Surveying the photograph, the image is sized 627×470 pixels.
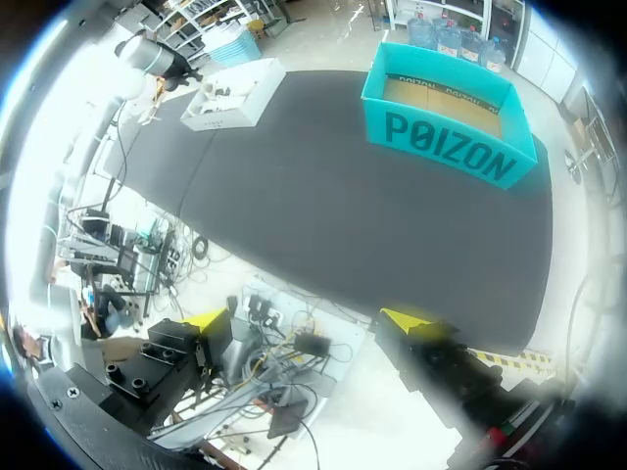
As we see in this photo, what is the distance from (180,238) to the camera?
1.70 metres

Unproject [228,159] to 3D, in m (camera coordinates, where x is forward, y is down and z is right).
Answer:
(0.618, -0.260, -0.259)

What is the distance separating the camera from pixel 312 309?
1109mm

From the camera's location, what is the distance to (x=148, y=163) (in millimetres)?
873

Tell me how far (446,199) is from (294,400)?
3.533 ft

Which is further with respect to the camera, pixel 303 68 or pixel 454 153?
pixel 303 68

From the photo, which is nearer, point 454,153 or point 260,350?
point 454,153

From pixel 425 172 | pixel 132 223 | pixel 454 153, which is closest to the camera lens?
pixel 454 153

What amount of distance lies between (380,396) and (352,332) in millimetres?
512

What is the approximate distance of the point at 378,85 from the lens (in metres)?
0.42

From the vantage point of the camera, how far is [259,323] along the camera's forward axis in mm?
1141

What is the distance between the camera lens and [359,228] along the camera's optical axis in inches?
17.57

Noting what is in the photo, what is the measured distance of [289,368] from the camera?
1.00 metres

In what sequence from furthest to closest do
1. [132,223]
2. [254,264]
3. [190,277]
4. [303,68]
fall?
[132,223] → [190,277] → [303,68] → [254,264]

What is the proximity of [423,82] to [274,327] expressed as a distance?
1.35 metres

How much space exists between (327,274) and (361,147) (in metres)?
0.33

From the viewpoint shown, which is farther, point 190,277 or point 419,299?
point 190,277

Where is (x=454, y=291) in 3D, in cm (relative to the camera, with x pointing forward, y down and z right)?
(35.3, 11.6, 31.7)

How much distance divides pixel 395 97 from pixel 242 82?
51.5 cm

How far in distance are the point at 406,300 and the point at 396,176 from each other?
27.8cm

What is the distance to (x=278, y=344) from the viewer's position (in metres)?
1.10

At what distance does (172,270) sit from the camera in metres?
1.65

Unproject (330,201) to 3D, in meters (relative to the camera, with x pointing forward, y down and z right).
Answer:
(0.478, -0.085, 0.055)
